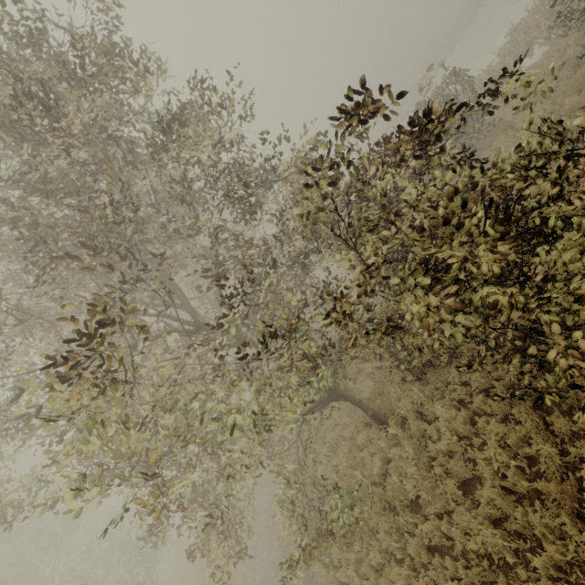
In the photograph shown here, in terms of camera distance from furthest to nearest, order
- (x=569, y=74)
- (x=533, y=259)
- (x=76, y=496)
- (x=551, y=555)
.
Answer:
(x=569, y=74), (x=551, y=555), (x=533, y=259), (x=76, y=496)

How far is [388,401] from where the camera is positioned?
952 centimetres

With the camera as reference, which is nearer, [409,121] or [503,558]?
[409,121]

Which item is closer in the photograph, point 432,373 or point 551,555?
point 551,555

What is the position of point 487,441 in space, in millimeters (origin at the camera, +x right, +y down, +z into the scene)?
(3849, 2930, 5770)

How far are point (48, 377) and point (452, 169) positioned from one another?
4606 mm

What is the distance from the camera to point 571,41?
1191 centimetres

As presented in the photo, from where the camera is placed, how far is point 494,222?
2105 mm

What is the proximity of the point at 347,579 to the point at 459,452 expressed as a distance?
423cm

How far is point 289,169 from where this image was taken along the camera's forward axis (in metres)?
5.98

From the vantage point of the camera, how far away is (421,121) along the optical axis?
3318 millimetres

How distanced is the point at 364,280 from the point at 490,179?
187 cm

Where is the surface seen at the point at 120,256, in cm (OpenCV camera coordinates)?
(-248, -52, 421)

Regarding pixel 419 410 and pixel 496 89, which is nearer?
pixel 496 89

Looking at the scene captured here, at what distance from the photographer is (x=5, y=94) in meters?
3.69

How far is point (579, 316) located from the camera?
265cm

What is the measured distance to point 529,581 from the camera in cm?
461

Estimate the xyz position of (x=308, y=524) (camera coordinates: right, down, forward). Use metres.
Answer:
(0.35, 5.07, 6.40)

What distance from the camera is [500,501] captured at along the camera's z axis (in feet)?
16.9

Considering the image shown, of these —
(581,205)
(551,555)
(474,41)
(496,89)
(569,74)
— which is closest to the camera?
(581,205)
